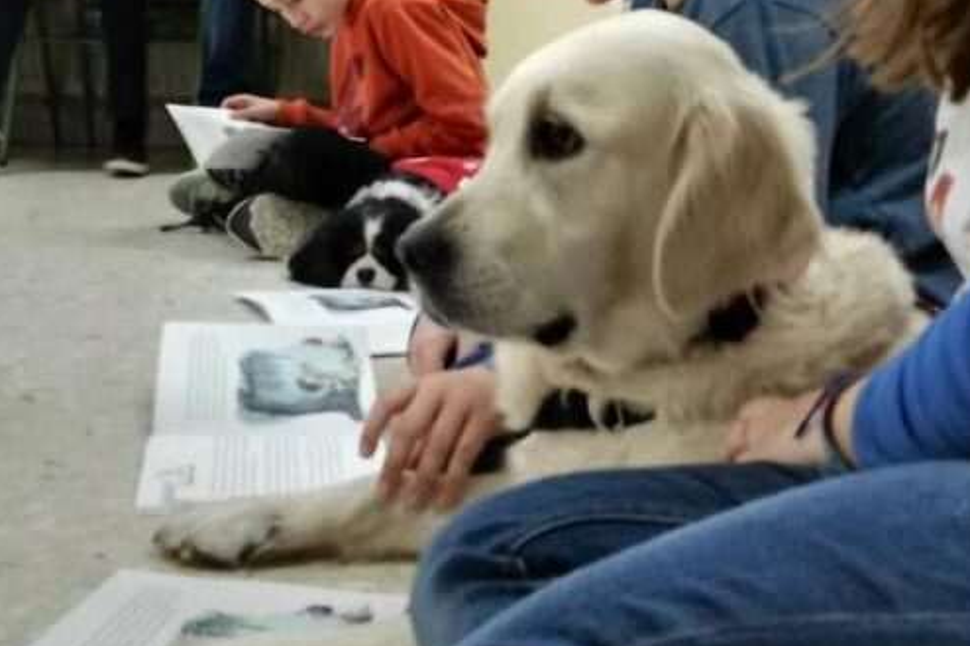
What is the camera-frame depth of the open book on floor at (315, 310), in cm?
253.1
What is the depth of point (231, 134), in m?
3.40
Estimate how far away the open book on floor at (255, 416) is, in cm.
188.3
